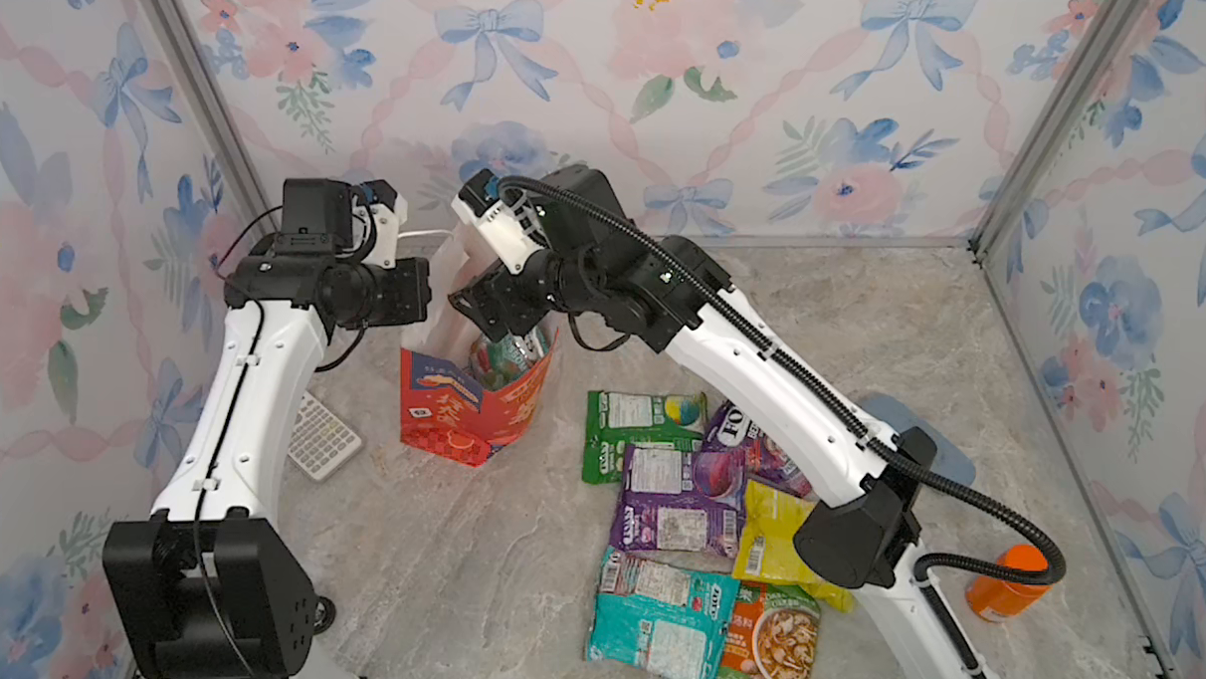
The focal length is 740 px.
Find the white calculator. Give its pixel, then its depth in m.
(321, 441), 0.980 m
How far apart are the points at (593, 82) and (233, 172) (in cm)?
55.5
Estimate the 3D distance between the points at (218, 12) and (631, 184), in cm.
60.7
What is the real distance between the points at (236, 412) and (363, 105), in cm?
68.8
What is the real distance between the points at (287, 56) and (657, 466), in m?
0.739
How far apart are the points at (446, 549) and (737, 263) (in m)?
0.638
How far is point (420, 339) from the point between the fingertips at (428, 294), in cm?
5.6
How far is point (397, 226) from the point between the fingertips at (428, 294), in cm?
10.9
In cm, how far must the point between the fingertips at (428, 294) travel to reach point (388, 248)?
11.1
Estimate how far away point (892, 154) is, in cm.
114.6
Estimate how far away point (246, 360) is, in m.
0.517
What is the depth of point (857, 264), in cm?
120.9
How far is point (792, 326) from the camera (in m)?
1.132
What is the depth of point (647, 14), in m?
0.973
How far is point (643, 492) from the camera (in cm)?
91.7
